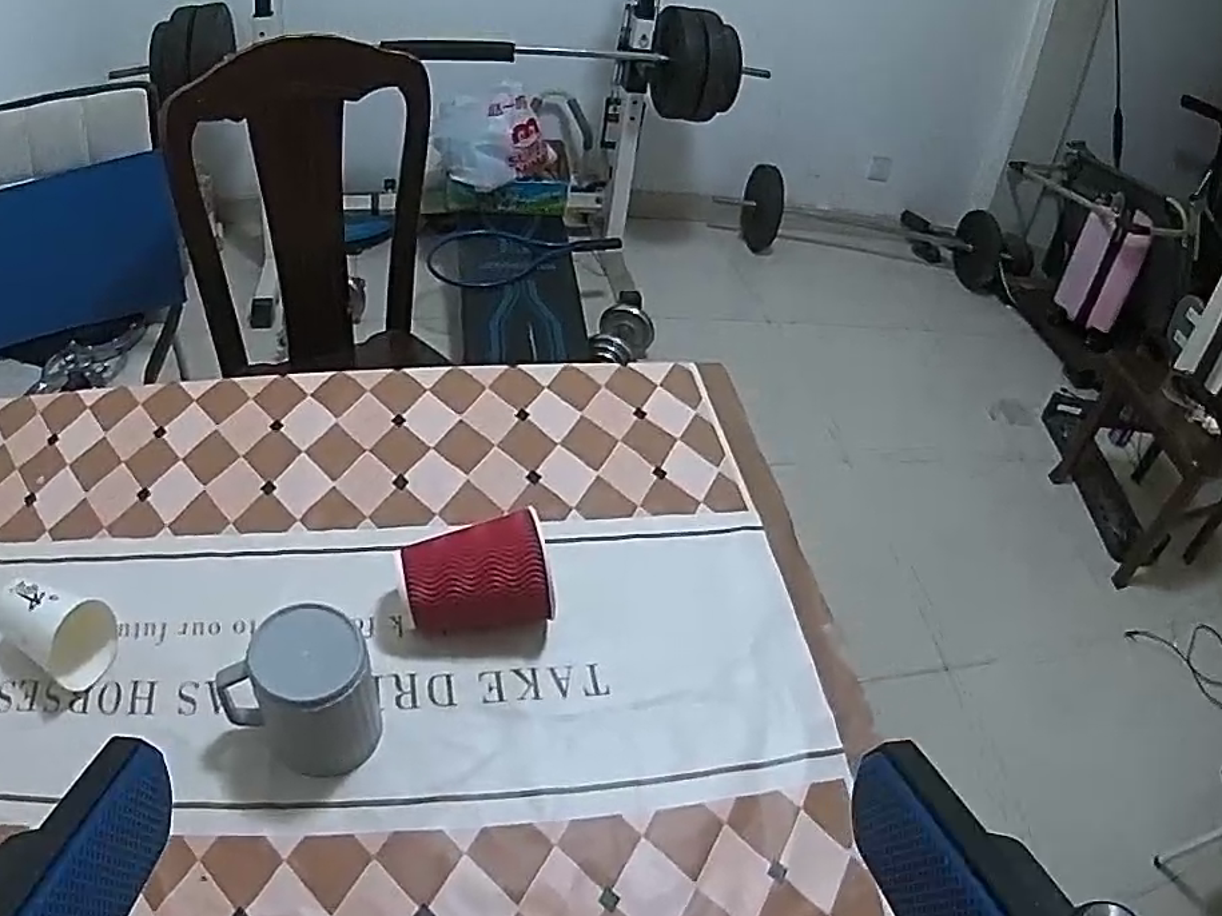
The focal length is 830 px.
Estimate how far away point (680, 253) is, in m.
2.480
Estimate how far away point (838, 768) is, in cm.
56.0
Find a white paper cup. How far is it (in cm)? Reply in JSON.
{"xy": [59, 630], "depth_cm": 52.4}
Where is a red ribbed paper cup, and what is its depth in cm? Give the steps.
Position in the image: (482, 576)
Opposite edges: (405, 590), (545, 563)
Span in pixels = sqrt((545 - 405)^2 + (590 - 563)^2) = 143 px
Actual span: about 10.2 cm
Distance from the camera = focal length * actual span / span in pixels = 830 * 10.2 / 143 = 59.2 cm
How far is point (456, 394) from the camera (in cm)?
81.3
